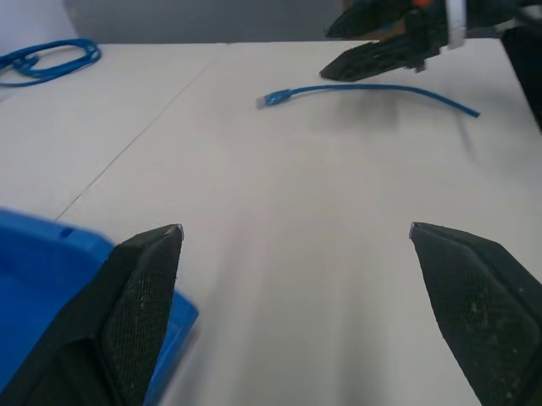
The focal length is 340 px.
* **depth to the spot at pixel 375,71:** 12.0 inches
* **dist the spot at pixel 453,255 to the spot at pixel 375,71:** 10.5 inches
* **3D dist the spot at pixel 86,56 to the spot at pixel 257,212:** 20.5 inches
* **closer: the spot at pixel 86,56 or the spot at pixel 453,255:** the spot at pixel 453,255
* **deeper of the spot at pixel 226,320 and the spot at pixel 470,145:** the spot at pixel 470,145
* **measured depth of the spot at pixel 420,139:** 12.9 inches
* **the spot at pixel 257,212 range from camera:** 11.1 inches
* **distance the spot at pixel 420,139 to the spot at pixel 226,320:** 9.9 inches
